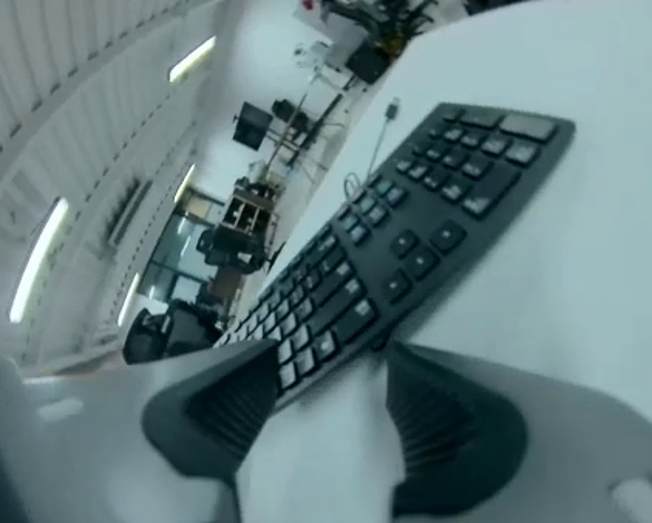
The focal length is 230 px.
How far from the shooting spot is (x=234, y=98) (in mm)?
4118

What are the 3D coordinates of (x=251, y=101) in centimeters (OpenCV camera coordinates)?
(-161.4, -335.5, 415.1)

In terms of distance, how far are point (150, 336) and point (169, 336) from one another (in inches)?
3.11

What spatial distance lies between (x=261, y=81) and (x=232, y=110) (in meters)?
1.131

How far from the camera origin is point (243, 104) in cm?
414.9

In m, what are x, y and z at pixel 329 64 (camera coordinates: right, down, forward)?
(0.060, -3.325, 3.159)

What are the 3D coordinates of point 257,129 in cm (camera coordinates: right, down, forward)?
(-155.5, -292.2, 460.5)

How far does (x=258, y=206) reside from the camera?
4.421 m

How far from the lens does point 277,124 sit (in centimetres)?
464.4

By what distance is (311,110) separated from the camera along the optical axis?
4182 mm

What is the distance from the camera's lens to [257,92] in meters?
3.935

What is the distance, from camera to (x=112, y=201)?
296.2 centimetres

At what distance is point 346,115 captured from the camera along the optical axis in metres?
3.132

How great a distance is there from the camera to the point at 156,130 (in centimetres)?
327.0

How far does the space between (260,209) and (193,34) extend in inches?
134.02
